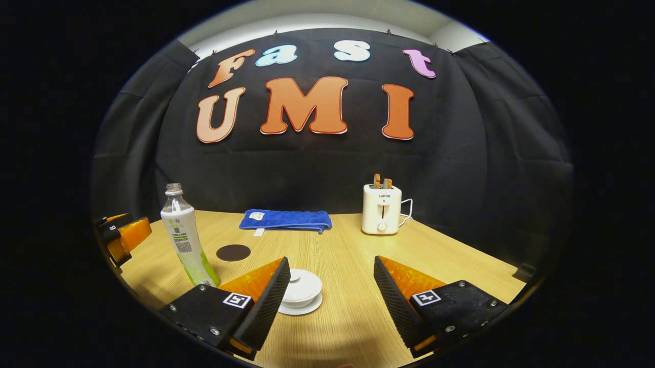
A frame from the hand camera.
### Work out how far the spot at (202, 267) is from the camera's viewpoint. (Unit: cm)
Roughly 16.3 centimeters.

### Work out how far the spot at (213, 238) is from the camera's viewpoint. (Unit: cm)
Roughly 38.2 centimeters.

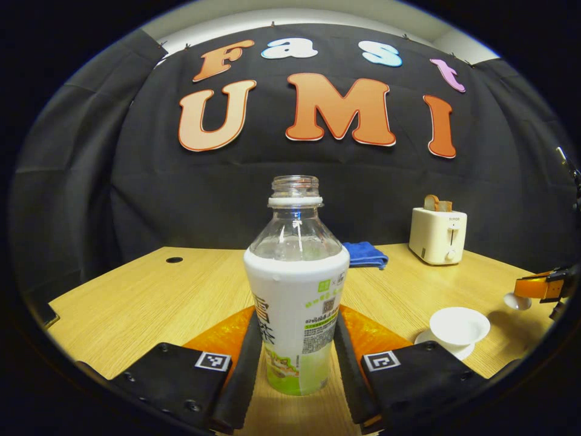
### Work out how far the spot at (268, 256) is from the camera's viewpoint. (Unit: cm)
Roughly 9.5 centimeters.

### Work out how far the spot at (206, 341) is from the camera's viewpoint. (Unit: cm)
Roughly 8.3 centimeters.

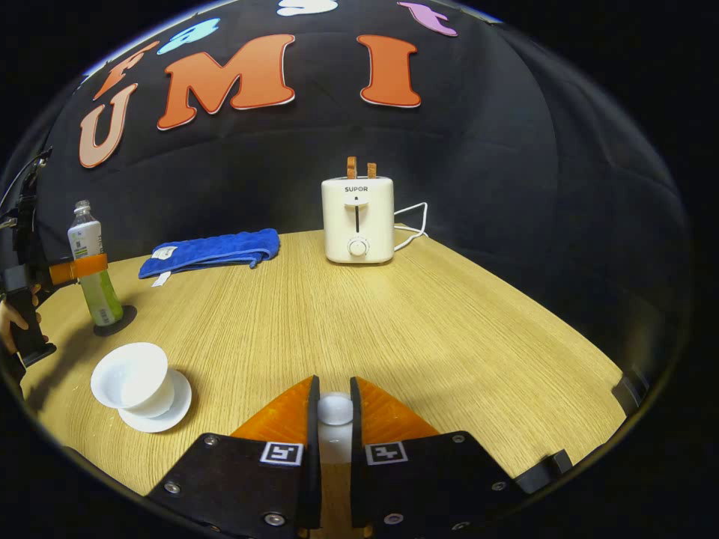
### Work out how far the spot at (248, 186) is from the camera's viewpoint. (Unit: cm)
Roughly 51.4 centimeters.

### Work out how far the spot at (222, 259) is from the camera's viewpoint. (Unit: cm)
Roughly 42.0 centimeters.

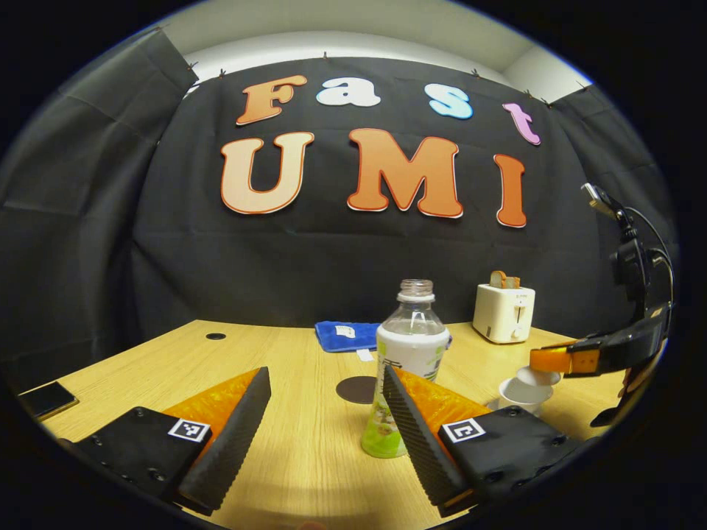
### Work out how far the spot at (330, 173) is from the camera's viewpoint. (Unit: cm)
Roughly 66.7 centimeters.

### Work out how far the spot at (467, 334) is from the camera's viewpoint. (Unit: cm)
Roughly 63.0 centimeters.

